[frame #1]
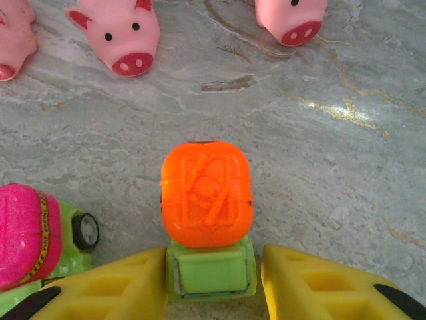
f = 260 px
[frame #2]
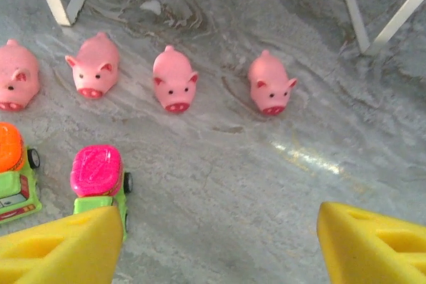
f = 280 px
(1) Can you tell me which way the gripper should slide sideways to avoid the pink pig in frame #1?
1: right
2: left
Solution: 2
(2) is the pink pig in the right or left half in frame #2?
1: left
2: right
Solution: 1
